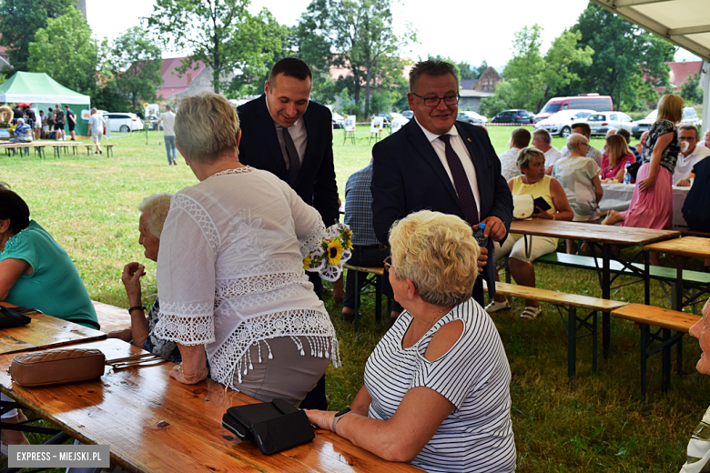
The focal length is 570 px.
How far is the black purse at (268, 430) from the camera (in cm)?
142.3
